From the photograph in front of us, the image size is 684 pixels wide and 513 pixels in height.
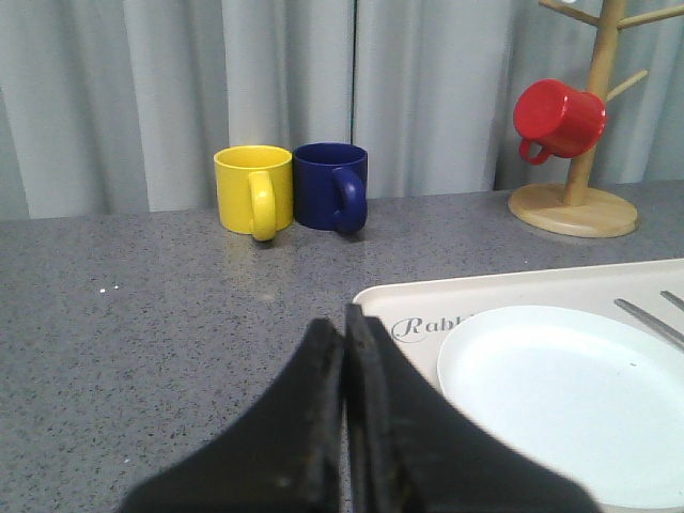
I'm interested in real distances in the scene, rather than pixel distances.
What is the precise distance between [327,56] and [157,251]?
295 millimetres

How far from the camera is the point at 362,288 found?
1.632 feet

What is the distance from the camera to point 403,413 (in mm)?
77

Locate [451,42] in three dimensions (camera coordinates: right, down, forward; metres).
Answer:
(0.131, -0.231, 0.638)

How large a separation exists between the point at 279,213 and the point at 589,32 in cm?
44.4

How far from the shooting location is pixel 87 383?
1.235ft

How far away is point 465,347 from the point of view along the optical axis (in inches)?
15.73

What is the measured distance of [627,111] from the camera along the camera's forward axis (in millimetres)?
723

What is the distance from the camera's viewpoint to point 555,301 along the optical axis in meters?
0.477

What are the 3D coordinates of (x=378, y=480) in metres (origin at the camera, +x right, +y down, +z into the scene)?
(0.005, 0.036, 0.077)

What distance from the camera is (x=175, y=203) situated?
26.04 inches

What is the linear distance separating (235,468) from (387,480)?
0.022 m

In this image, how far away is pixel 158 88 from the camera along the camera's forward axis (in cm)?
59.9

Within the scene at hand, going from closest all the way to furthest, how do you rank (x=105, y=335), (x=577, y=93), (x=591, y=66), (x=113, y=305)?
(x=105, y=335), (x=113, y=305), (x=577, y=93), (x=591, y=66)

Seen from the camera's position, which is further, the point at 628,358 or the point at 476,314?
the point at 476,314

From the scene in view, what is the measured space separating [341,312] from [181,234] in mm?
240

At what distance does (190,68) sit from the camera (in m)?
0.616

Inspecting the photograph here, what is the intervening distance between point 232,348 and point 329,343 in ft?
1.075

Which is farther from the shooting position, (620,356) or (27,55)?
(27,55)

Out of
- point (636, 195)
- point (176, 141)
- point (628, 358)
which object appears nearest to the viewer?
point (628, 358)

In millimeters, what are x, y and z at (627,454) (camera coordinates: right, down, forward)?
(173, 135, 321)

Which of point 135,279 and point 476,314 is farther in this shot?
point 135,279

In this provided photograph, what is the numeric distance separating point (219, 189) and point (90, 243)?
0.150 m
